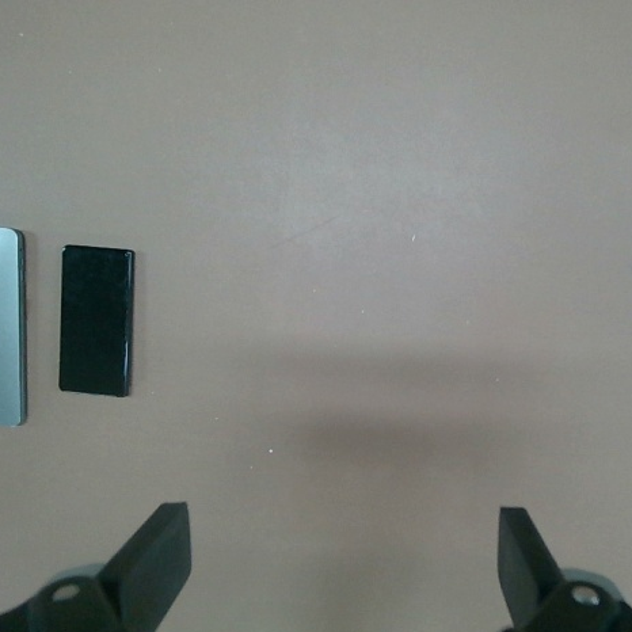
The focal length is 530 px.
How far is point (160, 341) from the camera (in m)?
0.56
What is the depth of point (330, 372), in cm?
56.5
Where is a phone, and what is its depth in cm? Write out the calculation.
Location: (96, 274)
Opposite edges: (94, 394), (98, 248)
Span in the image = sqrt((98 - 94)**2 + (394 - 248)**2) = 146 px
Real span ~ 15.6 cm
Depth = focal length * real span / span in the image = 530 * 15.6 / 146 = 56.6 cm
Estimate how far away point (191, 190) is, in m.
0.54
